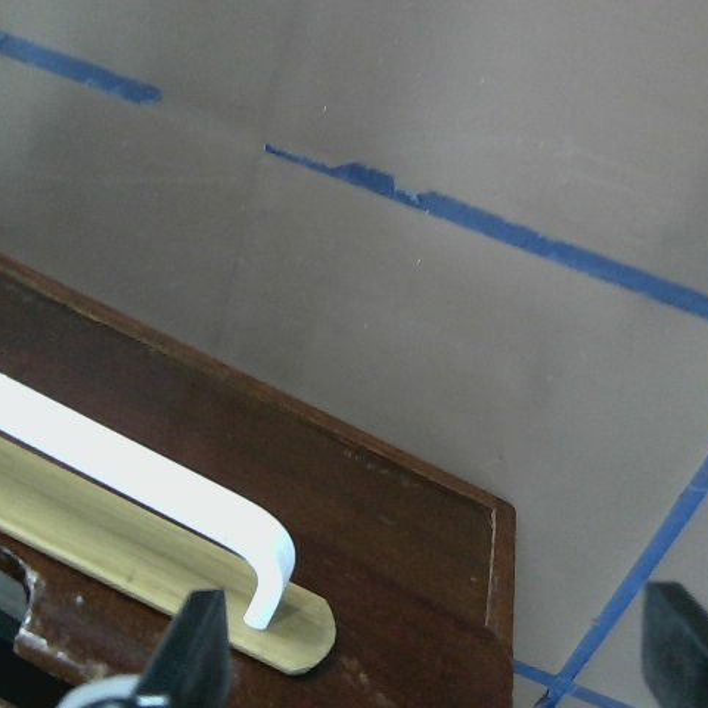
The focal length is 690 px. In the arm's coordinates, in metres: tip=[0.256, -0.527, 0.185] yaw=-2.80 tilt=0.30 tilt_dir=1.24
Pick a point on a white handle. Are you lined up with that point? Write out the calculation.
White handle: pixel (33, 419)
Where the gripper would land: (475, 349)
Gap right in the picture ≈ -0.114 m
Gap up in the picture ≈ 0.029 m, ignoring height (the point only appears below the landing spot because of the viewpoint)
Picture right, in the arm's axes = (cos(yaw), sin(yaw)) = (cos(-2.80), sin(-2.80)) = (-0.942, -0.335)
Picture up, in the arm's axes = (-sin(yaw), cos(yaw)) = (0.335, -0.942)
Move = gap right × picture right + gap up × picture up = -0.114 × (-0.942, -0.335) + 0.029 × (0.335, -0.942) = (0.117, 0.011) m
Goal = tip + move = (0.256, -0.527) + (0.117, 0.011) = (0.373, -0.516) m
Length of the move = √(0.117² + 0.011²) = 0.118 m
Lined up (within 0.02 m)? 0.118 ≥ 0.02, so no
